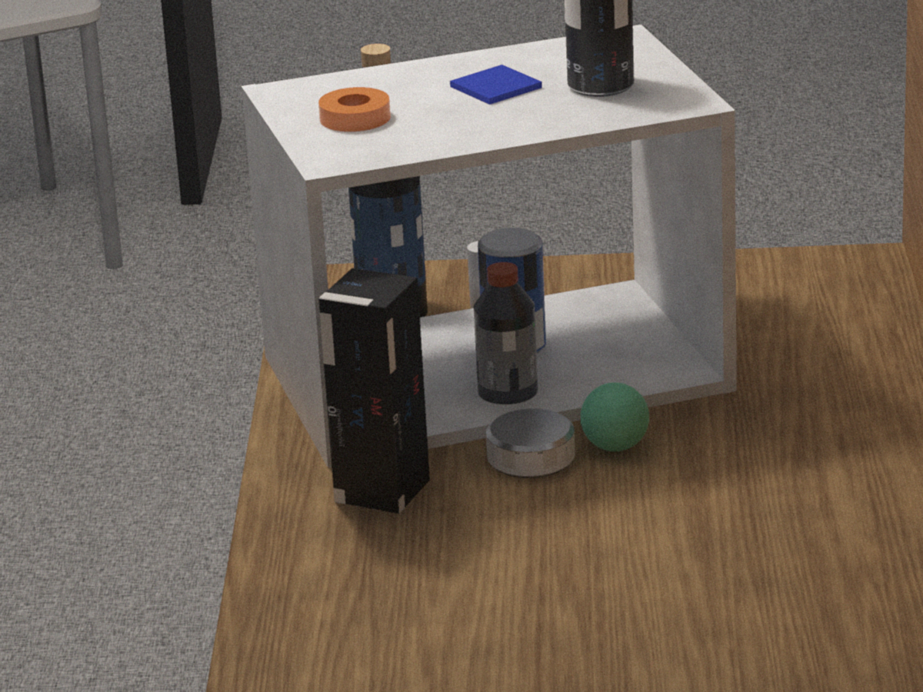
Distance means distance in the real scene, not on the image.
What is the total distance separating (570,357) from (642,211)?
0.196m

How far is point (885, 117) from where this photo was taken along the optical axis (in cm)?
524.2

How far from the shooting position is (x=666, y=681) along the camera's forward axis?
2434 millimetres

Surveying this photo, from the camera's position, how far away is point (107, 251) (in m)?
4.796

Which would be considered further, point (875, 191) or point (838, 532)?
point (875, 191)

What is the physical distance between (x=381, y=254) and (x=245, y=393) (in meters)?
1.382

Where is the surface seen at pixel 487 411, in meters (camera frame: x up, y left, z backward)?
(-0.065, -0.026, -2.857)

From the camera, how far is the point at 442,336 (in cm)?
301.3

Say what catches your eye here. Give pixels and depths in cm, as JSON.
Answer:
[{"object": "can", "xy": [530, 443], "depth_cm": 274.9}, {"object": "tile", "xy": [495, 84], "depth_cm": 284.0}]

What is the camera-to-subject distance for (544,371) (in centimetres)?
292.9

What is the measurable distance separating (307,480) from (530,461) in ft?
0.712

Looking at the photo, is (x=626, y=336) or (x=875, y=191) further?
(x=875, y=191)

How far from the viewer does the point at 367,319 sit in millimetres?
2628

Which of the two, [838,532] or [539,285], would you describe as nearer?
[838,532]

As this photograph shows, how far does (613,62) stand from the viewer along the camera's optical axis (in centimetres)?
279.7

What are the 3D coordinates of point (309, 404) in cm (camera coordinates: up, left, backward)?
(-5.7, 14.9, -283.1)

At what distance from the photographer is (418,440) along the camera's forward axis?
2725 millimetres

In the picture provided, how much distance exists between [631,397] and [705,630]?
337mm
